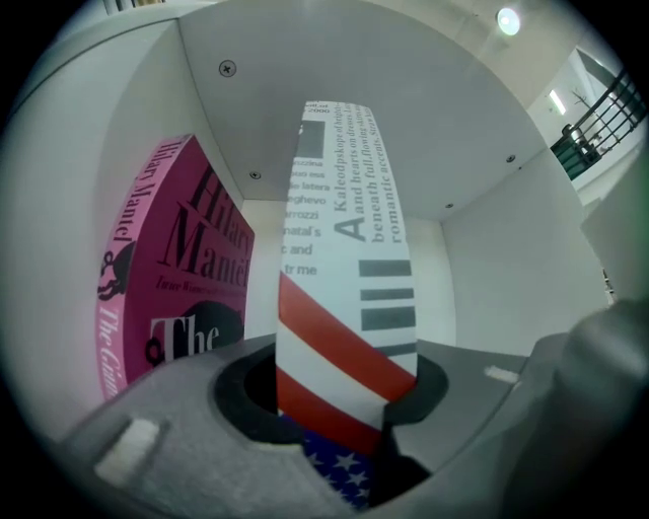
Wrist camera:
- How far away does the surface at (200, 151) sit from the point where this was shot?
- approximately 73 mm
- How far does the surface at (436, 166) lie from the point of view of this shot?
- approximately 149 mm
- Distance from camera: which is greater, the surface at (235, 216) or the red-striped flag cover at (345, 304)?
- the surface at (235, 216)
